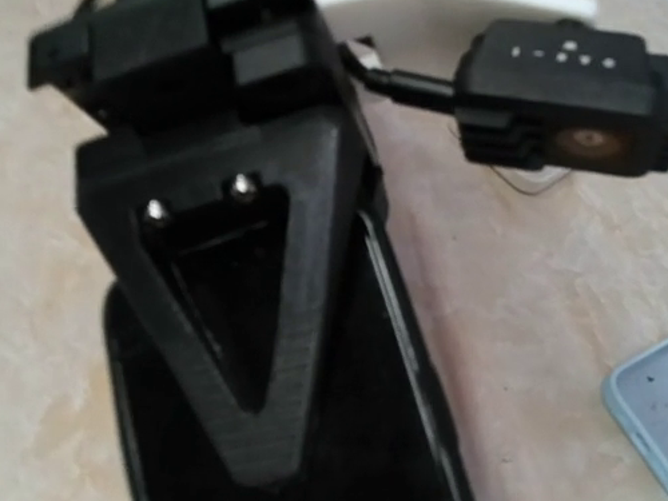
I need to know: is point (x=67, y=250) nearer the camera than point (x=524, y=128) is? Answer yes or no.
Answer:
no
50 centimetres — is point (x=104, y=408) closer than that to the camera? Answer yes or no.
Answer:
yes
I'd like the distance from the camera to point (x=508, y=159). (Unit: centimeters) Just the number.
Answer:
16.6
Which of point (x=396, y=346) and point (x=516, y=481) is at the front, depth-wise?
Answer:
point (x=396, y=346)
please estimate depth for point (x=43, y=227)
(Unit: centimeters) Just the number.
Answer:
30.7
